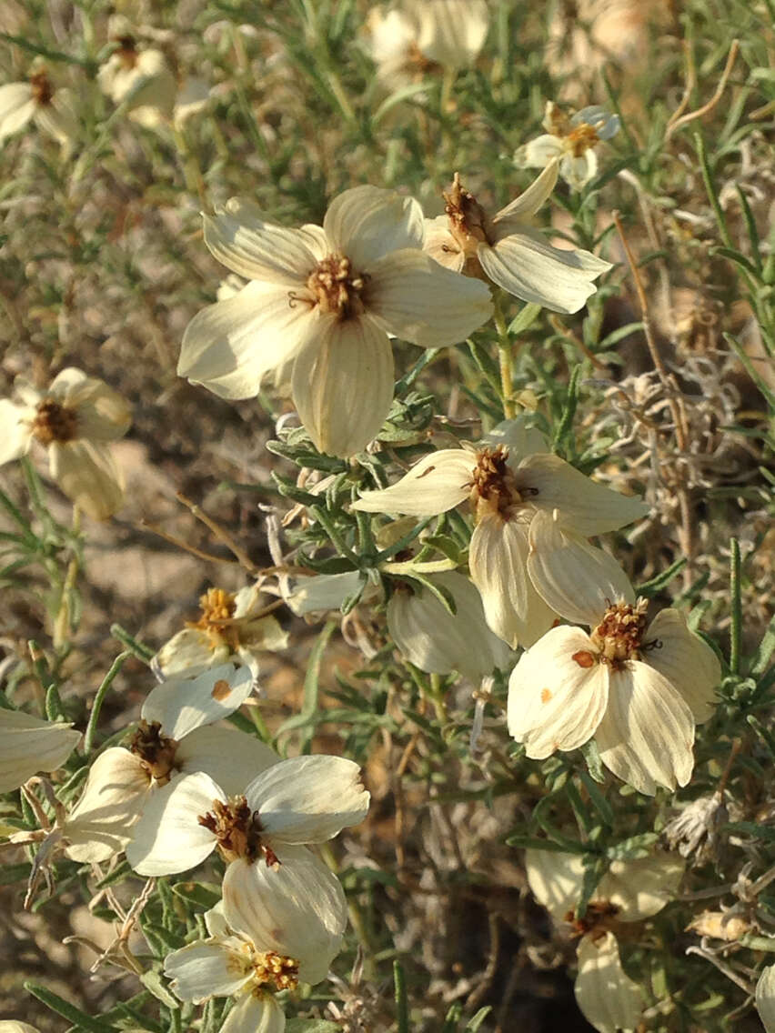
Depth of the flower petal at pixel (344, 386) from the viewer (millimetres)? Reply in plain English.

The camera is 156 mm from the flower petal at pixel (344, 386).

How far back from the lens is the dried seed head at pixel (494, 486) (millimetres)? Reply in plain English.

It's roughly 157 mm from the lens.

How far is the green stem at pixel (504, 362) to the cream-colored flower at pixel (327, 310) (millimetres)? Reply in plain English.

About 23 mm.

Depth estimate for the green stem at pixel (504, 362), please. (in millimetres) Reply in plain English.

About 173 mm from the camera.

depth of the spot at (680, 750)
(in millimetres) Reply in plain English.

155 mm from the camera.

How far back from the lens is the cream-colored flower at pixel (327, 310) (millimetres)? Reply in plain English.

Somewhere near 158 mm.

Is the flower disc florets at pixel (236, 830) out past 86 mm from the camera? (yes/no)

Yes.

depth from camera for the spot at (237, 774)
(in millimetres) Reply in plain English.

Roughly 167 mm.

